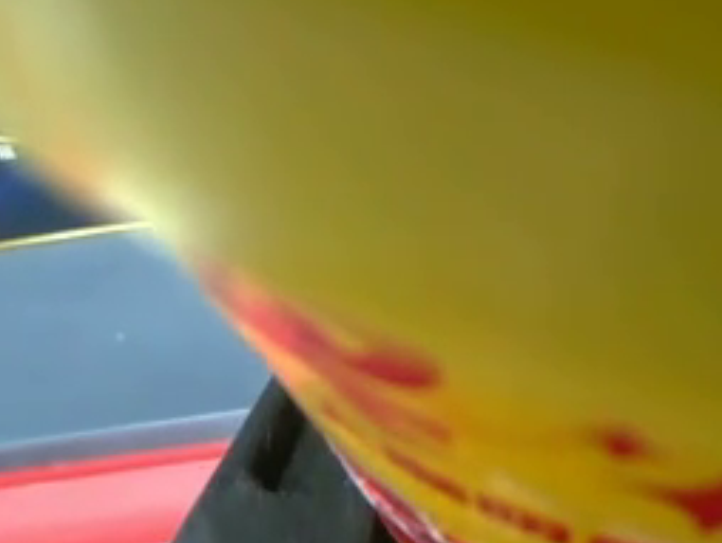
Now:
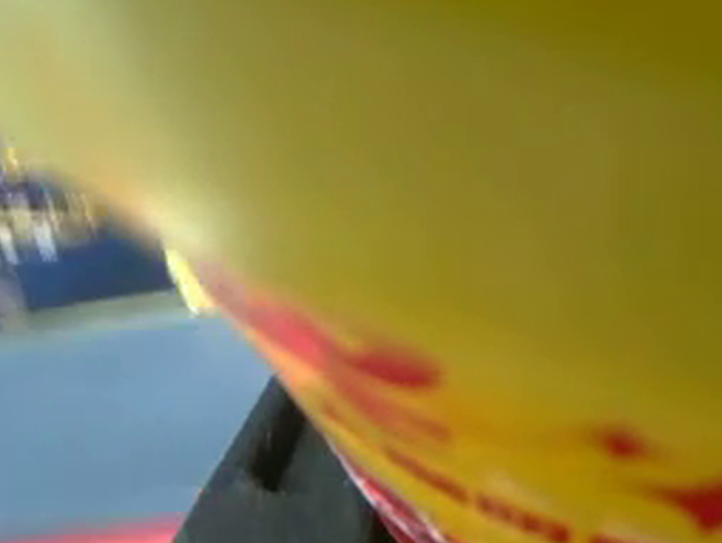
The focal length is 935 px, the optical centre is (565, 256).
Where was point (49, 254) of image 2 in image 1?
[14, 174]
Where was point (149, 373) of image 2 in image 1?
[122, 296]
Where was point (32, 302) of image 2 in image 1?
out of view
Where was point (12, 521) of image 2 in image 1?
out of view
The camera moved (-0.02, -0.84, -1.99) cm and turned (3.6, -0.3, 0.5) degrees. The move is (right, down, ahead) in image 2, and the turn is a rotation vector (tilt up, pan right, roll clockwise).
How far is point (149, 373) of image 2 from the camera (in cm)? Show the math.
Same point in image 1: (122, 296)
Lens distortion: small
Corrected for the turn = (122, 296) rotated by (-3.6, 0.3, -0.5) degrees = (126, 359)
Disparity in x = 126 − 149 = -23 px
Pixels from centre = 126 − 565 = -439 px
Depth = (focal length × move right − pixels from centre × move ahead) / disparity = (935 × (-0.02) − (-439) × (-1.99)) / (-23) = (-18.7 − 873.61) / (-23) = -892.31 / (-23) = 38.8 cm
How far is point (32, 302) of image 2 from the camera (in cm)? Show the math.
Same point in image 1: out of view, so can't triangulate
Depth ≈ 39.4 cm
